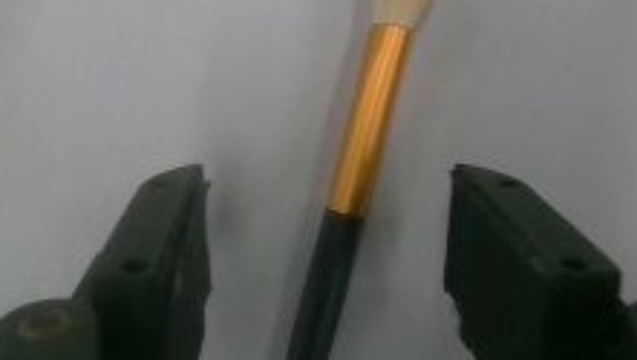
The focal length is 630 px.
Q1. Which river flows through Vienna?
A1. The Danube flows through Vienna.

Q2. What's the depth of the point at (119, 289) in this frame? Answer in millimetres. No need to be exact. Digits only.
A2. 67

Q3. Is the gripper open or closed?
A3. The gripper is open.

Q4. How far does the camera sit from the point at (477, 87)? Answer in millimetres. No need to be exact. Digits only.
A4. 126

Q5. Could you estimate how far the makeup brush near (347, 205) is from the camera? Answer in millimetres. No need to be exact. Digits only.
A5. 119

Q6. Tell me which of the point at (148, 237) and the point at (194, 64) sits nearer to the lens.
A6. point at (148, 237)

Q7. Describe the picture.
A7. A brush with a dark handle, a gold-coloured metal section and pale bristles lies on a plain light surface between two dark gripper fingers.

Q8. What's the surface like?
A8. It is a plain, pale grey or white surface.

